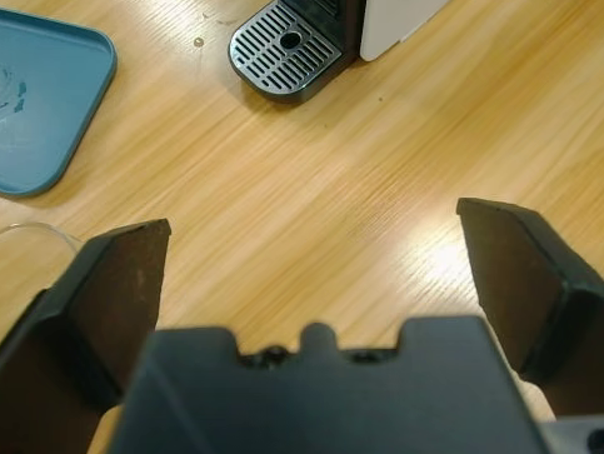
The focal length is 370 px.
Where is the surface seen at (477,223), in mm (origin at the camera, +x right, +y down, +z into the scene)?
(54, -1, 114)

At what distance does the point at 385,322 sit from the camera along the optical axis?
28.4 centimetres

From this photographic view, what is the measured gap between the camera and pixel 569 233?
297mm

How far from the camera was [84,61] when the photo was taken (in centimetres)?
36.2

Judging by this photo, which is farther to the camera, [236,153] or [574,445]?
[236,153]

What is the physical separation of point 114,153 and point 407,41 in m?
0.287

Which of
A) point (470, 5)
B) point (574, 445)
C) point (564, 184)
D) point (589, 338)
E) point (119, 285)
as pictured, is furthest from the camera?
point (470, 5)

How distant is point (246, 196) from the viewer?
31.9 cm

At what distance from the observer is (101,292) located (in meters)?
0.087

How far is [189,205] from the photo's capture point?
31.9 centimetres

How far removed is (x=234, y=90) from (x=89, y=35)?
0.489ft

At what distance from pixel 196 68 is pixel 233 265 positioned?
0.192m

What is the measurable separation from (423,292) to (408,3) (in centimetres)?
23.9

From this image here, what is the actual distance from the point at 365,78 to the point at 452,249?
175 mm

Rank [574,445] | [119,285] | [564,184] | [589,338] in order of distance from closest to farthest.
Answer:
[574,445], [589,338], [119,285], [564,184]

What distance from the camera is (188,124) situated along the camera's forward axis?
0.341m

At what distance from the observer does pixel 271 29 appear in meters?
0.336

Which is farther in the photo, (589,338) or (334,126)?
(334,126)

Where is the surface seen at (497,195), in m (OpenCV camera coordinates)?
(0.165, -0.026, 0.309)

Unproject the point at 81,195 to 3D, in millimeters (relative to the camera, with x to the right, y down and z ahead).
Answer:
(-188, -26, 325)

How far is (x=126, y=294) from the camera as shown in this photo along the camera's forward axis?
97 millimetres

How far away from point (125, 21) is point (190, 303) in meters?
0.284

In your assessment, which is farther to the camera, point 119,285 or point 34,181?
point 34,181
